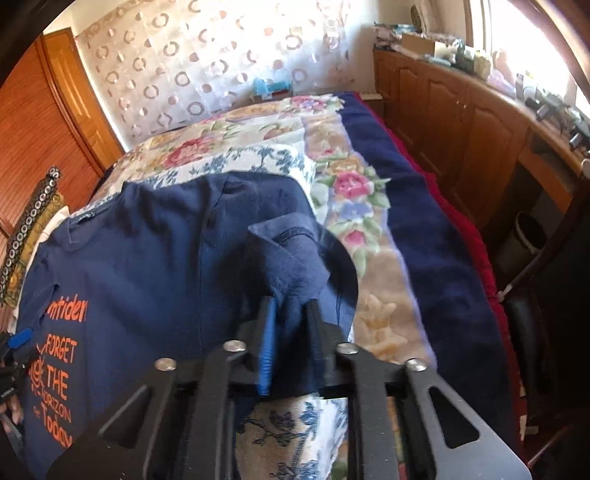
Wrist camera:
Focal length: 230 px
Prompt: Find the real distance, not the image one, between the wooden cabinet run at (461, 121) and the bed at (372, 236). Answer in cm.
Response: 88.8cm

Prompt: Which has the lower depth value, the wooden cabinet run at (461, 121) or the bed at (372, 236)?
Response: the bed

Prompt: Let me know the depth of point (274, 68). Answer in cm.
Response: 138.5cm

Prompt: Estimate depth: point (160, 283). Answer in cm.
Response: 15.4cm

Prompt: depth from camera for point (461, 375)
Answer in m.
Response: 0.248m

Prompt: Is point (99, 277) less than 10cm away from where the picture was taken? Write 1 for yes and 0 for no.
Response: 0

